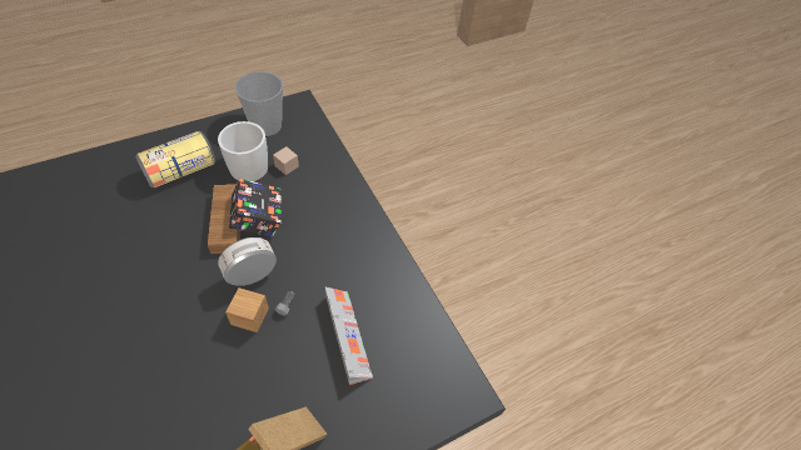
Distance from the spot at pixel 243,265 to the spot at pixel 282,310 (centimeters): 9.2 centimetres
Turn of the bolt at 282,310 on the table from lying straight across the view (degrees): 70°
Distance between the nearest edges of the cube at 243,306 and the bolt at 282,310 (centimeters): 1.2 centimetres
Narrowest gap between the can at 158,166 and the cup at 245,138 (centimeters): 1.7 centimetres
